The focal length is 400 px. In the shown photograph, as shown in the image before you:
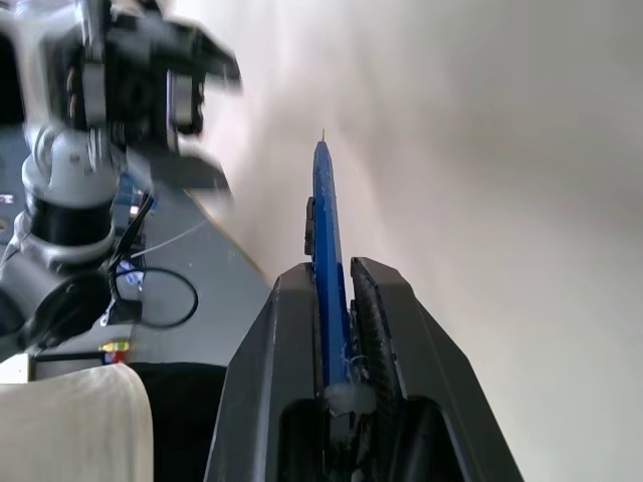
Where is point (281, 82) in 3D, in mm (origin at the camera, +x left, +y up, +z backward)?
(18, 102, -268)

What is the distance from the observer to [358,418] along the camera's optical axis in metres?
0.06

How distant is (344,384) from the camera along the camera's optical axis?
65 mm

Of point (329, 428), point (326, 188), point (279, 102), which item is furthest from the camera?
point (279, 102)

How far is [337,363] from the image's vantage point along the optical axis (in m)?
0.07

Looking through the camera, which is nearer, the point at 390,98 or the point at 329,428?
the point at 329,428

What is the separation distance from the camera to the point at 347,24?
216 millimetres

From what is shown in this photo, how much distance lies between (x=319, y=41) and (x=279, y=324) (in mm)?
212

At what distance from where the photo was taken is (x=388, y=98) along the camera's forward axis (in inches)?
7.26

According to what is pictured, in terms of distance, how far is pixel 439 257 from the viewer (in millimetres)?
153

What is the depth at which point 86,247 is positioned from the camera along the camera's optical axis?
0.29 meters

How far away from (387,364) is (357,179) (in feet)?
0.47

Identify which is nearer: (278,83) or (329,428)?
(329,428)

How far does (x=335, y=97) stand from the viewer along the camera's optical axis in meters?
0.22

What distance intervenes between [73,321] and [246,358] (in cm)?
31.0

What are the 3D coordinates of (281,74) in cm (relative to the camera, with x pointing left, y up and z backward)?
(1.8, 10.8, -26.8)

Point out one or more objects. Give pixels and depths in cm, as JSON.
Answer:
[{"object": "slim blue pen-shaped cutter", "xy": [325, 251], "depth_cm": 9.2}]

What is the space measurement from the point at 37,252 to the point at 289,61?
0.733 feet
